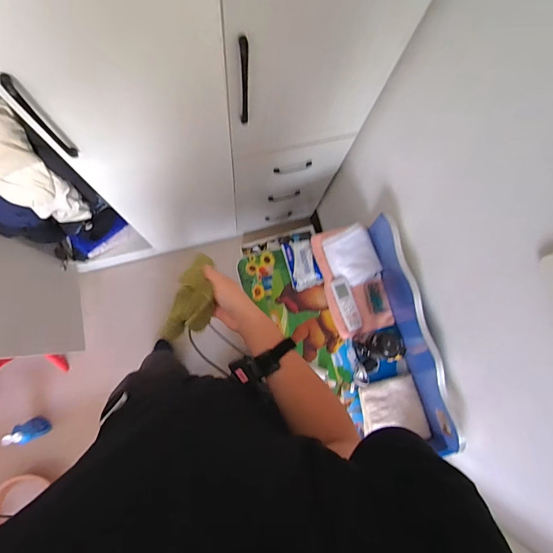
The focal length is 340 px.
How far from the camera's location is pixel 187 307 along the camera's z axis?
0.62 metres

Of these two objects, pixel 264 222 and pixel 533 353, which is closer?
pixel 533 353

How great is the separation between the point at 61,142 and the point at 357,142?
733 millimetres

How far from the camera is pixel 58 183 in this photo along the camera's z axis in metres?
0.86

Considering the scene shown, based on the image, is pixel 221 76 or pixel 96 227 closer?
pixel 221 76

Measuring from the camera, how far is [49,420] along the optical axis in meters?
1.42

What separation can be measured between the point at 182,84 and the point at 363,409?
925 millimetres

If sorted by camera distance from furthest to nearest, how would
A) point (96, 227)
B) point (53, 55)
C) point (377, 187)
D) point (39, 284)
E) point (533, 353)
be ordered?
point (96, 227)
point (39, 284)
point (377, 187)
point (533, 353)
point (53, 55)

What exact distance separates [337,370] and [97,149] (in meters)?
0.87

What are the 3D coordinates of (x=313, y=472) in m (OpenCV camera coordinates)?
(0.050, 0.267, 0.449)

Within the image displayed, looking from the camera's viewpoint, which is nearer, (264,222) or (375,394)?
(375,394)

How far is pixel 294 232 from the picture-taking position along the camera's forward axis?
63.58 inches

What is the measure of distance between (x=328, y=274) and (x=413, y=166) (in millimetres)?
371

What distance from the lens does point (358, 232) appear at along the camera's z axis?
1.02 metres

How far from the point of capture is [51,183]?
842mm

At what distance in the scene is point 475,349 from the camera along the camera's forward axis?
0.76m

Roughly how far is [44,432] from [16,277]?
2.243 feet

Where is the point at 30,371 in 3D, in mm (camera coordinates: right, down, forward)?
(-1027, 403, 1425)

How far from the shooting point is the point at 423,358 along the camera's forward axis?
2.960 feet

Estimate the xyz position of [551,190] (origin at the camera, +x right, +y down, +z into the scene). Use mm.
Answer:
(447, -139, 559)

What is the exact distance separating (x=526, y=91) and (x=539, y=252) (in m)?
0.32

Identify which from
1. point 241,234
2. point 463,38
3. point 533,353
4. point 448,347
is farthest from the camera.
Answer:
point 241,234

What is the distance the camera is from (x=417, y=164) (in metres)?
0.85
